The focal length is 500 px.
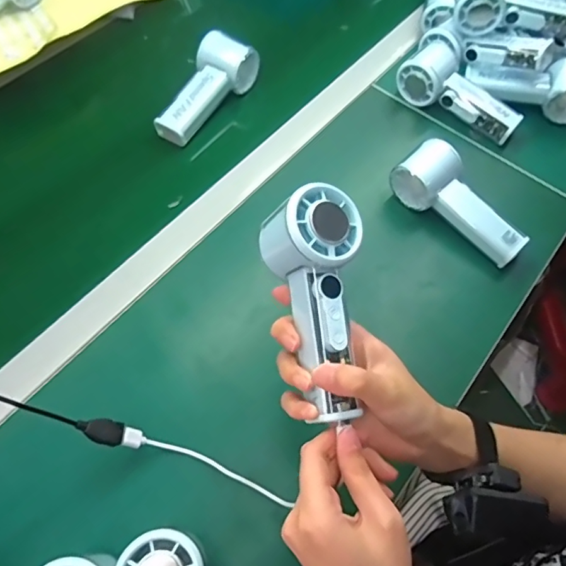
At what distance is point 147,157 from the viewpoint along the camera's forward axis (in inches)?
32.63

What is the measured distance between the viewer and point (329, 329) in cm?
31.6

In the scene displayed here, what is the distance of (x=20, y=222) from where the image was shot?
2.646ft

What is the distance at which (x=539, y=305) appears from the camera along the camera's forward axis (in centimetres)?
121.6

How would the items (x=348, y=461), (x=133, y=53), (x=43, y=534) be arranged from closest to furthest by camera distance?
(x=348, y=461), (x=43, y=534), (x=133, y=53)

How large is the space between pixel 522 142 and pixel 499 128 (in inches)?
1.27

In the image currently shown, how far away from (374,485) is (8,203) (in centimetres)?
73.1

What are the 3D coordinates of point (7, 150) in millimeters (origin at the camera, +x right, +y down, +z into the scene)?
(-408, -197, 763)

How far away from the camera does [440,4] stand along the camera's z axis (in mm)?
652

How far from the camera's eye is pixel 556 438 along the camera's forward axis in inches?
15.75

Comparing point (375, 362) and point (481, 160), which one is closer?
point (375, 362)

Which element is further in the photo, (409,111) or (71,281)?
(71,281)

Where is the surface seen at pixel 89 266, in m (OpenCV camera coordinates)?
(-0.330, -0.027, 0.872)

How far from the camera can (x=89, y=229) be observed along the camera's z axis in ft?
2.809

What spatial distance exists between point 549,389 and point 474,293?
85.6cm

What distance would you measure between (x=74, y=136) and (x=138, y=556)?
2.135 ft

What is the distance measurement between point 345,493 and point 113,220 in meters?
0.697

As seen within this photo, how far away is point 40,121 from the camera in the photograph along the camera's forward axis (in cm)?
76.4

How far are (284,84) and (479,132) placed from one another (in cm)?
70.1

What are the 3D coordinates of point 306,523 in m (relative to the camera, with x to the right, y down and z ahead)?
(0.013, 0.132, 0.272)

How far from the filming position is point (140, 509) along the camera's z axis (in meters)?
0.424

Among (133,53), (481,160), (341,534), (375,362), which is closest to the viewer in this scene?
(341,534)

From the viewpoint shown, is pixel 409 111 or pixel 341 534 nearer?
pixel 341 534
